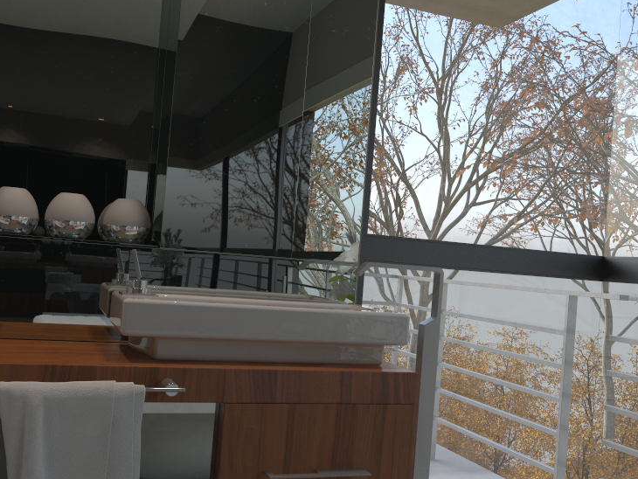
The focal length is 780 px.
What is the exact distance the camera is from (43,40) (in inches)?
93.6

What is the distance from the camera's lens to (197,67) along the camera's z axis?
90.1 inches

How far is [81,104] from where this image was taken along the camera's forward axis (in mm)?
2412

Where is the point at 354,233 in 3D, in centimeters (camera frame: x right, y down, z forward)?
(11, -2, 247)

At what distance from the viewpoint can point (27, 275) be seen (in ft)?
7.06

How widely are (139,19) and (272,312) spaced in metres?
1.10

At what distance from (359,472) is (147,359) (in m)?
0.59

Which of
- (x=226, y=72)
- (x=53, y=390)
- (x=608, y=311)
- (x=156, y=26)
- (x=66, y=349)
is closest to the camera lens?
(x=53, y=390)

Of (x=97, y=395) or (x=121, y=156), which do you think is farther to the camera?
(x=121, y=156)

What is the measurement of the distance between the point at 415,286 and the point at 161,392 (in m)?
3.33

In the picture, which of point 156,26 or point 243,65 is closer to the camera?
point 243,65

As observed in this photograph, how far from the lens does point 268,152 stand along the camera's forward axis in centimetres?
236

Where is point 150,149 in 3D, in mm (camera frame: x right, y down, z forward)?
(-528, -282, 2478)

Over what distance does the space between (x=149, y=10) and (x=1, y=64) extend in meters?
0.47

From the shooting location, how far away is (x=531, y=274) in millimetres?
2714

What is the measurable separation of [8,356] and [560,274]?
6.05 ft

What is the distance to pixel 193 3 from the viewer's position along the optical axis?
2.29 meters

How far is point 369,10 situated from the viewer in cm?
249

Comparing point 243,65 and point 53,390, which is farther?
point 243,65

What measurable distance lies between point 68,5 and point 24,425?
135 centimetres

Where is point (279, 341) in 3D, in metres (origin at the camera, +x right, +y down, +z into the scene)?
(-0.10, 0.26, 1.97)

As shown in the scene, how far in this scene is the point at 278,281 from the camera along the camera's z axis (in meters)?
2.38

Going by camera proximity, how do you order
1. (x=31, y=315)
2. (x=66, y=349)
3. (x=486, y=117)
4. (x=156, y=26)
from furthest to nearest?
(x=486, y=117)
(x=156, y=26)
(x=31, y=315)
(x=66, y=349)
